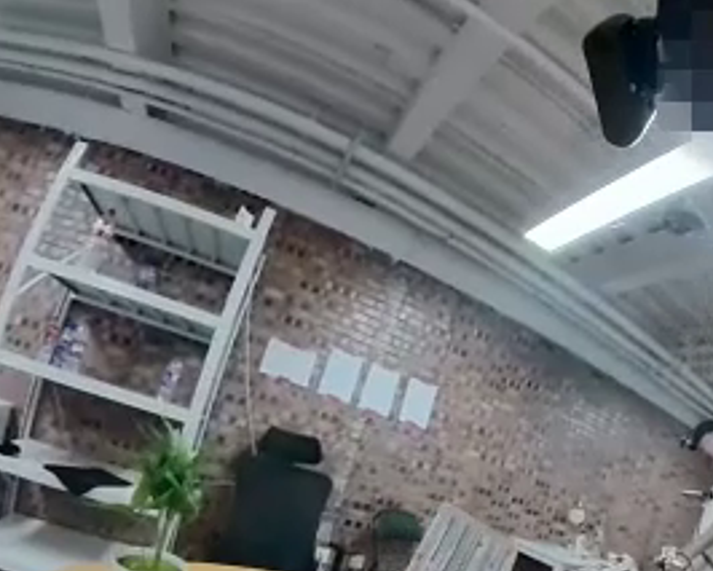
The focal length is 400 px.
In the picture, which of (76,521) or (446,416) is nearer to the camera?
(76,521)

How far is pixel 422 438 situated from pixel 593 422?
174.0 centimetres

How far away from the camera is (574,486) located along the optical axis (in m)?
2.815

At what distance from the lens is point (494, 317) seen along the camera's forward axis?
3.028 meters

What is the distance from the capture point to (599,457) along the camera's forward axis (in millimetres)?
2984

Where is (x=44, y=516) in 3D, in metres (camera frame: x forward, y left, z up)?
(1.760, 1.813, -1.102)

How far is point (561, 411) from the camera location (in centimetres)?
297.8

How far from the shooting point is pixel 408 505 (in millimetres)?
2378

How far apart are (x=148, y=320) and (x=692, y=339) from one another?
4.337 meters

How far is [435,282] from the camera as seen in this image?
9.642 ft

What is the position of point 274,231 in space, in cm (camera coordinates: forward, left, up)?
(268.4, 51.1, 34.5)

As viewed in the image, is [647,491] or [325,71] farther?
[647,491]

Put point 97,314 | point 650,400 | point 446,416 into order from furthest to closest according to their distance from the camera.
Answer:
point 650,400 > point 446,416 > point 97,314

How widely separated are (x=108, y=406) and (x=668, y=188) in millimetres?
2905

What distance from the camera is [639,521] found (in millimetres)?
2967

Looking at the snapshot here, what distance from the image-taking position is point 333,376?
8.206ft

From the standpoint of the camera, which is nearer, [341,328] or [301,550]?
[301,550]

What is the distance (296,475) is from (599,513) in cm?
287.0

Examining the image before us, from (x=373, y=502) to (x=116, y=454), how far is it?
5.203ft

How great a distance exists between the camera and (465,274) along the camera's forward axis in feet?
9.765

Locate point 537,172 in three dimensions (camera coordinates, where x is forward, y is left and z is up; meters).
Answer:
(2.466, -1.076, 0.746)

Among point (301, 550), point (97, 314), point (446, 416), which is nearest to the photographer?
point (301, 550)

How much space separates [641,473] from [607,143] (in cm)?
317.7
